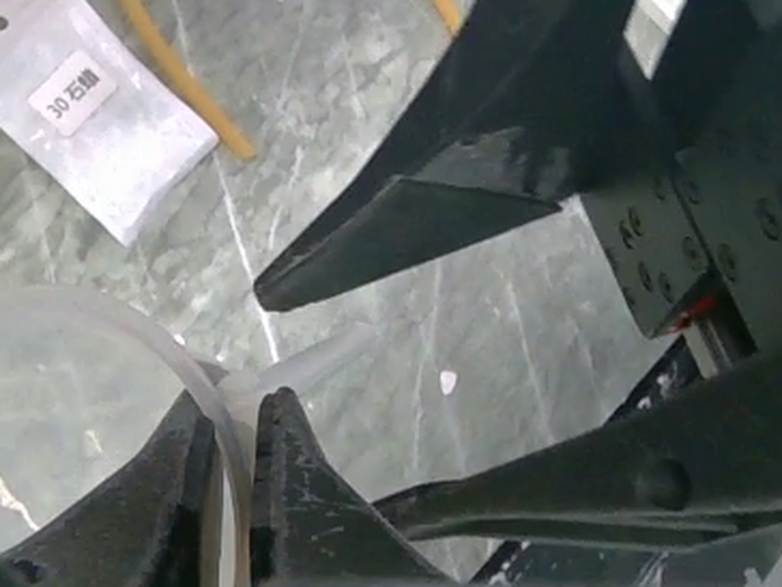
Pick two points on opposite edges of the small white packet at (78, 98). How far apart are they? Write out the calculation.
Physical size ≈ 5.5 cm
Endpoints: (29, 152), (125, 48)
Apparent size = sqrt((125 - 29)^2 + (152 - 48)^2) = 142 px
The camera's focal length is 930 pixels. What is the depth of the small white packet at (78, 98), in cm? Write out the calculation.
Depth = focal length * physical size / apparent size = 930 * 5.5 / 142 = 36.0 cm
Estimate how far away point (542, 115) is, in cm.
17.0
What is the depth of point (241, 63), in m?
0.38
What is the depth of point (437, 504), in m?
0.17
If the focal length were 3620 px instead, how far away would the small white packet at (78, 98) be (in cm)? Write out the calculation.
Depth = focal length * physical size / apparent size = 3620 * 5.5 / 142 = 140.2 cm
